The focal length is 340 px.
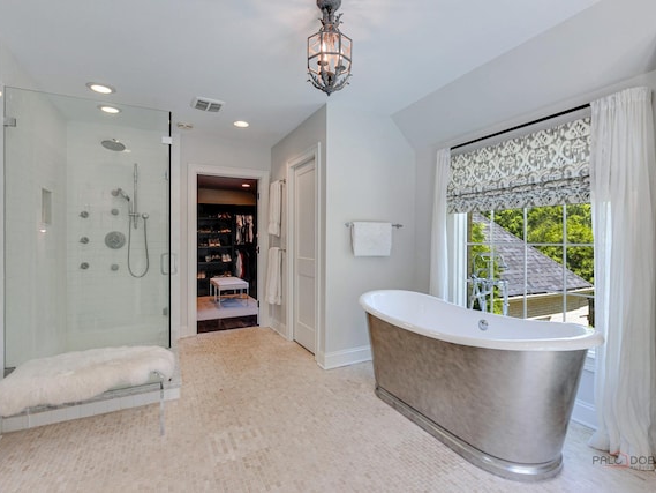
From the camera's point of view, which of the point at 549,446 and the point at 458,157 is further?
the point at 458,157

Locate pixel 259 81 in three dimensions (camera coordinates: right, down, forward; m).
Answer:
(-0.54, -1.31, 2.72)

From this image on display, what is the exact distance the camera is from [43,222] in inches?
104

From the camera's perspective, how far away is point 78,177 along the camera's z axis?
2864 millimetres

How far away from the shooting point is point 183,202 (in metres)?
4.10

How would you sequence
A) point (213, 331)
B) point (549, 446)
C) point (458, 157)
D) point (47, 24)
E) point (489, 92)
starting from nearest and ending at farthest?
point (549, 446) < point (47, 24) < point (489, 92) < point (458, 157) < point (213, 331)

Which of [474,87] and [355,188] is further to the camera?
[355,188]

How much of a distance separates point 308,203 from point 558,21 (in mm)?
2422

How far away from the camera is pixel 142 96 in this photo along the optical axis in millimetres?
3029

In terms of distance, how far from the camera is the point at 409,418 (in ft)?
7.32

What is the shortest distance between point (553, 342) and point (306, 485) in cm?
136

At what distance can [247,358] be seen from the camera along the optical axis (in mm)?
3389

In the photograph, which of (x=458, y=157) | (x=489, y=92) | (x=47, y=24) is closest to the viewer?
(x=47, y=24)

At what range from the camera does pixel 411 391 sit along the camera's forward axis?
7.29 feet

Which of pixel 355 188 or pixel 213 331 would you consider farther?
pixel 213 331

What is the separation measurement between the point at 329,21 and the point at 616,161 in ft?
5.81

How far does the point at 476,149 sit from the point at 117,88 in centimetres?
307

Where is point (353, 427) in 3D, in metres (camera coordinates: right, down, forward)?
(0.16, 1.14, 2.16)

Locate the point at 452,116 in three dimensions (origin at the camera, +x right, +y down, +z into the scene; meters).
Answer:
(1.08, -1.13, 2.95)

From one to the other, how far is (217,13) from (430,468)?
2.70 meters

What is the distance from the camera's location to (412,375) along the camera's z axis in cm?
219

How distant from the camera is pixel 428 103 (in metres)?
3.01

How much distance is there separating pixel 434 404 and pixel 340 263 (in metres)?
1.50
